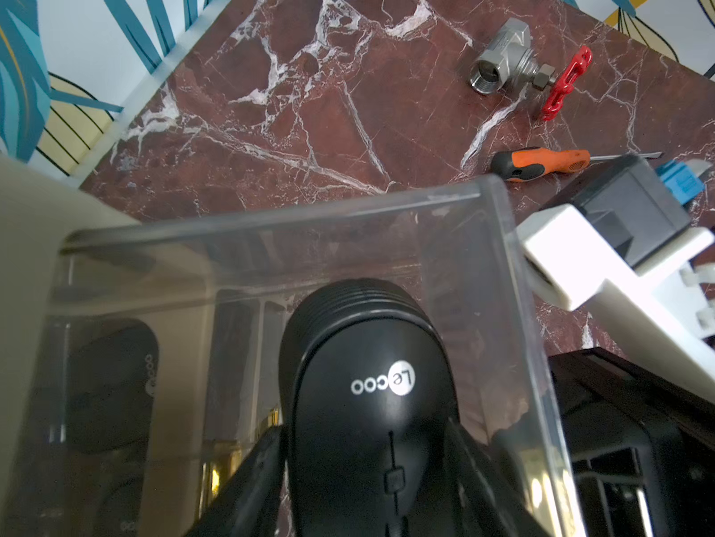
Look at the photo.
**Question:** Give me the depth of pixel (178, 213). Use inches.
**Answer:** approx. 12.0 inches

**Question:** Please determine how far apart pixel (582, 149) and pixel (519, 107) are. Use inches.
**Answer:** approx. 3.2 inches

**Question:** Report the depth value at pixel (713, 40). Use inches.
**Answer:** approx. 14.0 inches

